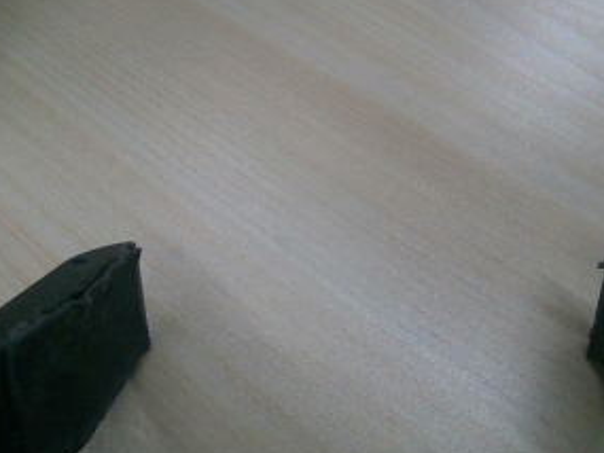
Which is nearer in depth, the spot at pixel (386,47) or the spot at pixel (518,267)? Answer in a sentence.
Of the spot at pixel (386,47) and the spot at pixel (518,267), the camera is closer to the spot at pixel (518,267).
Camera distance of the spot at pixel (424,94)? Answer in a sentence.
The camera sees the spot at pixel (424,94) at a depth of 12.5 cm.
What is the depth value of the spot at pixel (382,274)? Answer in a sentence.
Seen from the camera, the spot at pixel (382,274) lies at a depth of 10.2 cm.
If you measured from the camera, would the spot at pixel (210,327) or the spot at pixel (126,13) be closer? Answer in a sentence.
The nearer to the camera, of the spot at pixel (210,327) and the spot at pixel (126,13), is the spot at pixel (210,327).
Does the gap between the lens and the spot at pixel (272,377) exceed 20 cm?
No
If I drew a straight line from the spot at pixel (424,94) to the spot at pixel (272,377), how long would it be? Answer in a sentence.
The direct distance between the spot at pixel (424,94) and the spot at pixel (272,377) works out to 8.5 cm.
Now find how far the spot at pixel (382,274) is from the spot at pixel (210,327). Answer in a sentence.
The Euclidean distance from the spot at pixel (210,327) to the spot at pixel (382,274) measures 3.9 cm.
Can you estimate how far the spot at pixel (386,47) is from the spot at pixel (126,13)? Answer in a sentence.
The spot at pixel (126,13) and the spot at pixel (386,47) sit about 8.1 cm from each other.
